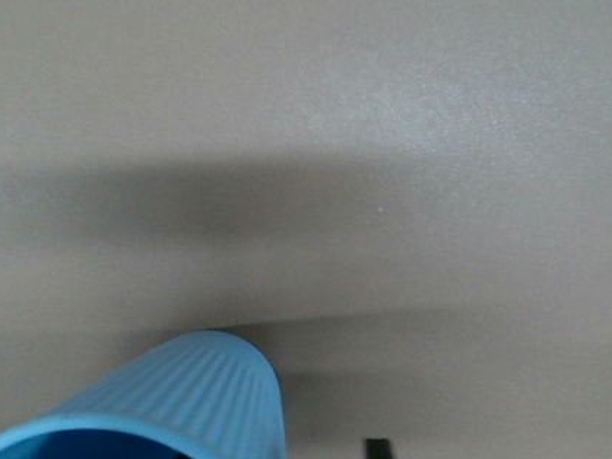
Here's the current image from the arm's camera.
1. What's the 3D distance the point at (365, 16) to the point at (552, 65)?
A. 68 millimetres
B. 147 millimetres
A. 68 millimetres
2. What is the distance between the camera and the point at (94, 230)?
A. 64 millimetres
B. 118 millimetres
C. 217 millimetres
C. 217 millimetres
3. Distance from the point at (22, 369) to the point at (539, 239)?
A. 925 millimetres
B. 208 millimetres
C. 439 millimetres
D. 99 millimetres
B. 208 millimetres
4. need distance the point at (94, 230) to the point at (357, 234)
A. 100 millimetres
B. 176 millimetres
A. 100 millimetres
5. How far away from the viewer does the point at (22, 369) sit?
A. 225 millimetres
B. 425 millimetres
A. 225 millimetres
